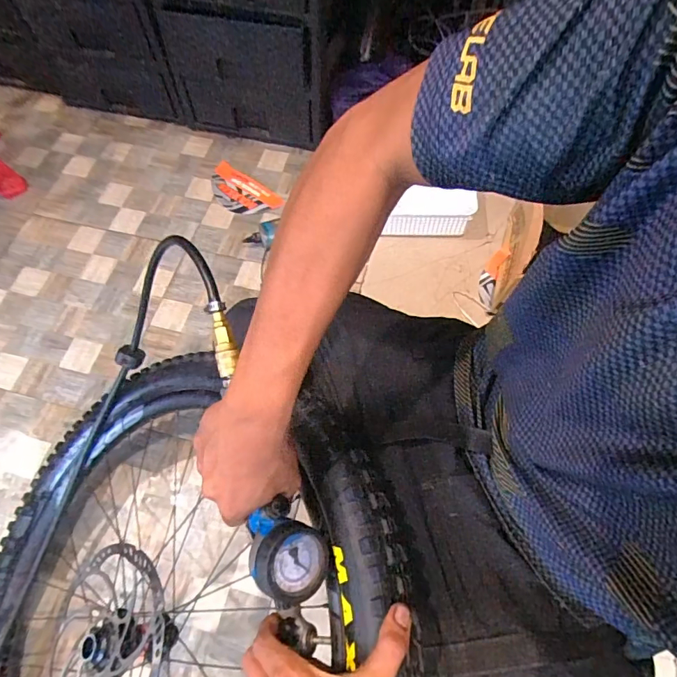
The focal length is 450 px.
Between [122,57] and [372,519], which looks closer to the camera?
[372,519]

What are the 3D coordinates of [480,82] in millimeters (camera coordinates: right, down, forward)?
(77, -138, 242)

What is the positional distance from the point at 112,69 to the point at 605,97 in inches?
47.56

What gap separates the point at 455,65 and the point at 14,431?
0.951 metres

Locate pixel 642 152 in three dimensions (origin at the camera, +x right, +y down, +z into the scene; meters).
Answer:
(0.139, -0.085, 0.204)

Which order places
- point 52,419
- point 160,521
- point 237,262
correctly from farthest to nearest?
point 237,262, point 52,419, point 160,521

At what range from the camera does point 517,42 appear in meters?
0.228

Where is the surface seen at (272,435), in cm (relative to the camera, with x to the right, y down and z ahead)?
(-5.3, 7.8, 36.1)

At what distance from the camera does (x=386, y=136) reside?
11.75 inches

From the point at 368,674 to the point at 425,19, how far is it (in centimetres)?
122.6

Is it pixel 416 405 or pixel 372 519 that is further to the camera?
pixel 416 405

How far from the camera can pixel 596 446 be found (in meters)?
0.284

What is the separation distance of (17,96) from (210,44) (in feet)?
2.183

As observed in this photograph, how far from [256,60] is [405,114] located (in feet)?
2.689

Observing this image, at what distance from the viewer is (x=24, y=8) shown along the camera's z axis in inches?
38.03

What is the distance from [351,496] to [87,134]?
3.994ft

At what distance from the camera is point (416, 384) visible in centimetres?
50.9

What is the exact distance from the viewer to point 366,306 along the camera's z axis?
58.9 cm

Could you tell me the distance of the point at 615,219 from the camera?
227mm

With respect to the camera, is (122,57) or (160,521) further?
(122,57)

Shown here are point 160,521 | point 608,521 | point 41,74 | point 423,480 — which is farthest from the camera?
point 41,74

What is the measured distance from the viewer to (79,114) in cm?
118.8

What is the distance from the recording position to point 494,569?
1.363 feet
